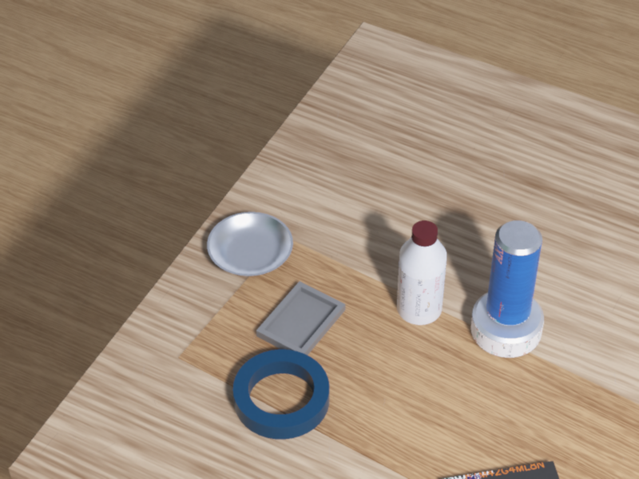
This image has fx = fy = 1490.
**Not the pixel distance, the real one: how far is the bowl near (250, 243) from the can near (513, 272)?
a) 0.4 meters b) 0.2 meters**
a)

**Not the pixel distance, the real one: how far is point (317, 141) from point (303, 360)?
a) 0.1 meters b) 0.8 meters c) 0.4 meters d) 0.2 meters**
c)

**Not the pixel distance, the real one: how far is point (478, 223) from point (536, 332)?
a) 0.2 meters b) 0.1 meters**
a)

**Are the camera and the bottle near (421, 275) separated by more than 0.8 meters?
a) No b) Yes**
b)

**Quick one: depth of the can near (513, 272)?
a) 2.6 meters b) 1.7 meters**
b)

**Determine whether the bowl near (250, 243) is positioned at a distance of less than 1 meter from the camera.
a) No b) Yes**
a)

